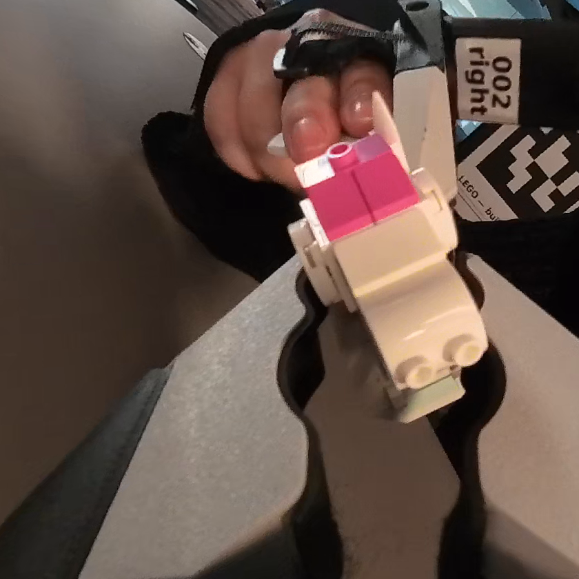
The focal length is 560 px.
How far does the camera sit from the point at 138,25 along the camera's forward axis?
0.424m

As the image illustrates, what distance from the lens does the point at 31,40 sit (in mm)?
296

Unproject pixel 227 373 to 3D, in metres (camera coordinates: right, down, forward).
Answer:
(-0.009, 0.014, 0.096)

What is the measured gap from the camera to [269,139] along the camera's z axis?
9.23 inches

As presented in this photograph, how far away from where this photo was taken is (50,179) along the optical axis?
0.763 feet

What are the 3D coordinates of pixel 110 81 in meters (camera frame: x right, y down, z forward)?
(-0.089, -0.110, 0.328)

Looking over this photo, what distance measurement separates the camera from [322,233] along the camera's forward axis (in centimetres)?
9.6

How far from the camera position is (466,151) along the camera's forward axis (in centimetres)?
88.4

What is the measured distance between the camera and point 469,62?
0.825 ft

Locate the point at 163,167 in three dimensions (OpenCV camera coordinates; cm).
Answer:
(-5.6, -5.9, 29.3)

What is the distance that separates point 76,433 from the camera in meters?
0.164

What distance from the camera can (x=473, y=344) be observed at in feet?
0.278
